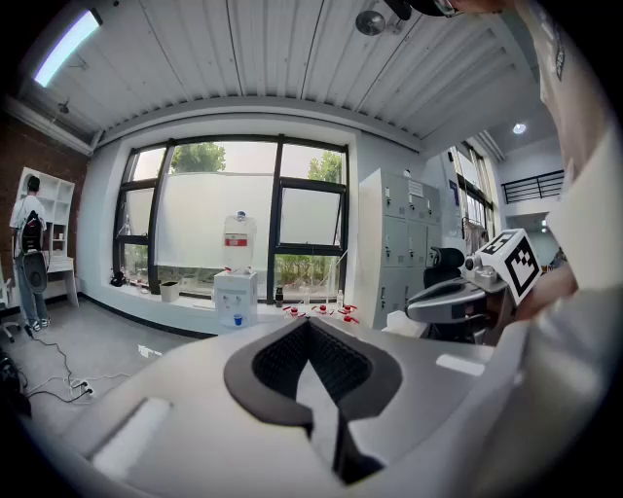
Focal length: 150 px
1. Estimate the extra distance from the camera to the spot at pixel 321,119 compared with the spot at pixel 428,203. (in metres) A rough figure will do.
0.2
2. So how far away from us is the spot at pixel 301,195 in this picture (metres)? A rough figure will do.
1.9
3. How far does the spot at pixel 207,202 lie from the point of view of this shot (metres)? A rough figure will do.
1.6
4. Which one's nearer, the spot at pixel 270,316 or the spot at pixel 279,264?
spot at pixel 270,316
